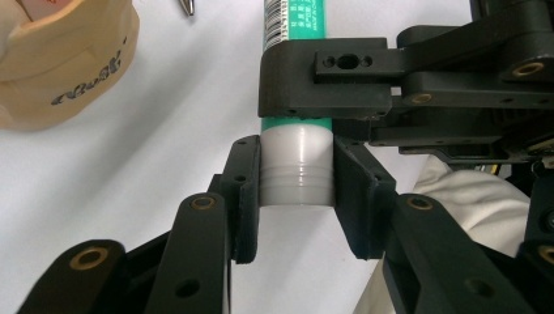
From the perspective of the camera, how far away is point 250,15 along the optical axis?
188 millimetres

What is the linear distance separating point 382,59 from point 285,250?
14.3cm

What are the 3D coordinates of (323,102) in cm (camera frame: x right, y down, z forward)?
(1.2, -1.4, 7.3)

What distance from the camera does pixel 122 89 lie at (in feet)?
0.497

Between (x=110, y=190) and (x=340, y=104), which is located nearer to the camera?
(x=340, y=104)

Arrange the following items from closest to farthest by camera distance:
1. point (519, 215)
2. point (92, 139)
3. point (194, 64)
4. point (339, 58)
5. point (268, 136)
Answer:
point (339, 58), point (268, 136), point (92, 139), point (194, 64), point (519, 215)

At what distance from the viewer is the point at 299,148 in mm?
91

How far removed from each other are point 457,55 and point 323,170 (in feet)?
0.157

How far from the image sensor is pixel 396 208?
0.240 ft

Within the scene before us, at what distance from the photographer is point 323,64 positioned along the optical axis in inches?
2.76

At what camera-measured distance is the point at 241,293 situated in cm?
17.3

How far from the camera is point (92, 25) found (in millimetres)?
89

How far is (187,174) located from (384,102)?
0.121 meters

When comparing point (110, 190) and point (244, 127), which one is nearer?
point (110, 190)

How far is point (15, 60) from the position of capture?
0.077m

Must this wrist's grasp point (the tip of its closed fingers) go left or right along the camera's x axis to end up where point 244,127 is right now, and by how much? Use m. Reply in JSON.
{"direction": "left", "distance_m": 0.030}

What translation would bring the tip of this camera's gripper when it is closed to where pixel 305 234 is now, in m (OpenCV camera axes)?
(0.009, 0.051, 0.083)

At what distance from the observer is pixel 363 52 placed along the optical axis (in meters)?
0.071

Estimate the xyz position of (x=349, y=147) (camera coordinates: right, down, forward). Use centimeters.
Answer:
(2.4, -0.3, 9.4)

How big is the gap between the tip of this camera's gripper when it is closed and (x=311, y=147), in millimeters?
21

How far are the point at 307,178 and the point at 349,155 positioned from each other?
0.049ft

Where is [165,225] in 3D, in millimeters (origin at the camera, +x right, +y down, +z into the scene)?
(-62, 38, 157)

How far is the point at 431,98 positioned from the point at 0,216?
0.591 feet

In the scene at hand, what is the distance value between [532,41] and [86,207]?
17.9cm

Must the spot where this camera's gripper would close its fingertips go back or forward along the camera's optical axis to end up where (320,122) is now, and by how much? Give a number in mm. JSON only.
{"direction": "back", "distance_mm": 18}

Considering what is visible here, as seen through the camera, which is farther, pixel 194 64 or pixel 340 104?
pixel 194 64

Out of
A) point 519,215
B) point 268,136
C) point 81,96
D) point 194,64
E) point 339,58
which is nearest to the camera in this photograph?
point 339,58
